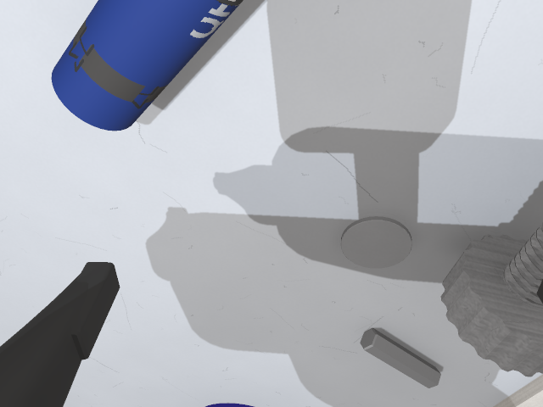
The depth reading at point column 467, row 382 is 0.195 m.
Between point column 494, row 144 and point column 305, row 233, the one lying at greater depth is point column 305, row 233.
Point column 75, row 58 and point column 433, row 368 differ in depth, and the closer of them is point column 75, row 58.
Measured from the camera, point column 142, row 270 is 0.174 m away.
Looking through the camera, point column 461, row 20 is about 0.097 m away.
